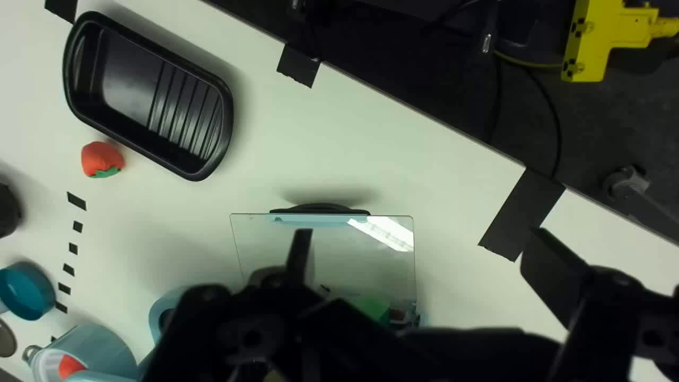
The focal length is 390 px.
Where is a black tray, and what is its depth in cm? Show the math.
Pixel: (149, 98)
Endpoints: (64, 53), (229, 142)
Apparent size = √((229 − 64)² + (142 − 53)²) = 187 px
Actual size ≈ 25.3 cm
Distance from the camera = focal length × actual size / apparent size = 390 × 25.3 / 187 = 52.8 cm
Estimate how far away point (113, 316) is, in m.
0.74
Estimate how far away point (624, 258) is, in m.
0.46
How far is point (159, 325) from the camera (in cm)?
66.8
